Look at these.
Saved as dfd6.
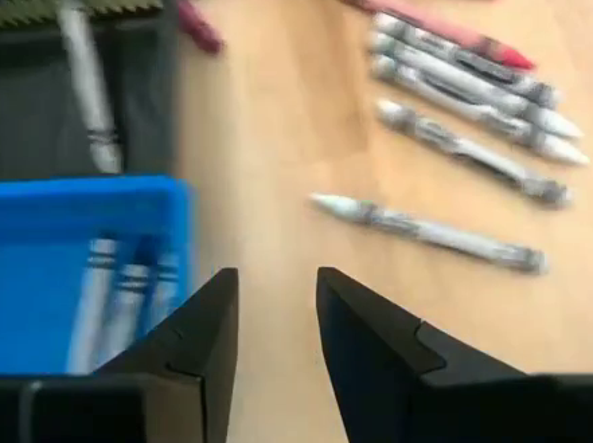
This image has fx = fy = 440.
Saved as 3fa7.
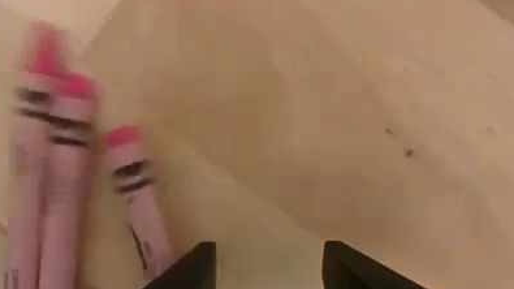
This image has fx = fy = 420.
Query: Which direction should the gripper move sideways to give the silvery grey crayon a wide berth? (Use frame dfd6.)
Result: left
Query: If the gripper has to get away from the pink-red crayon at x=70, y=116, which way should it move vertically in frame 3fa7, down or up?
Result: down
